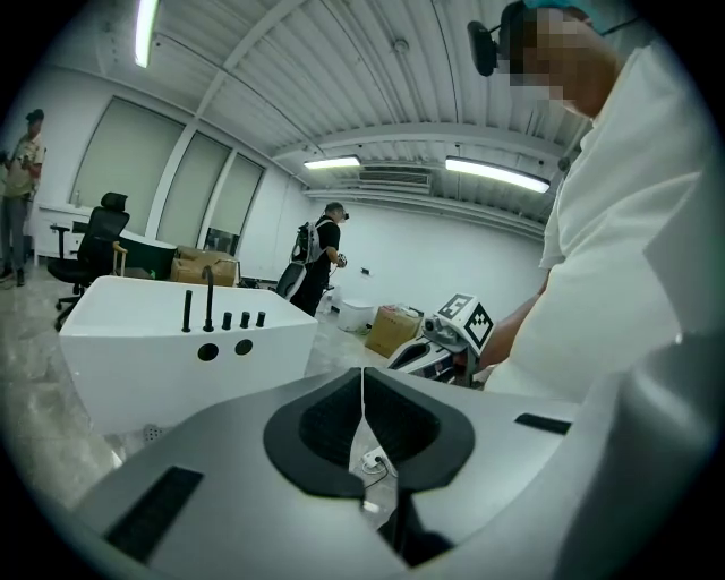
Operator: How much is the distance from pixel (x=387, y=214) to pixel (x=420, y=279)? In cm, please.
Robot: ~151.0 centimetres
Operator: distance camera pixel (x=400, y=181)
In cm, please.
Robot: ~250.6 centimetres
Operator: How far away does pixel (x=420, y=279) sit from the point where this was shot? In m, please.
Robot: ~2.999 metres
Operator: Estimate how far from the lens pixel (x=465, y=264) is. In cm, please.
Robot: ~267.2 centimetres
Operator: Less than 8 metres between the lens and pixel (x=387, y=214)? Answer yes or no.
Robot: yes
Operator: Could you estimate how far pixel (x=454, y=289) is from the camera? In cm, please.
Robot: ~272.5 centimetres
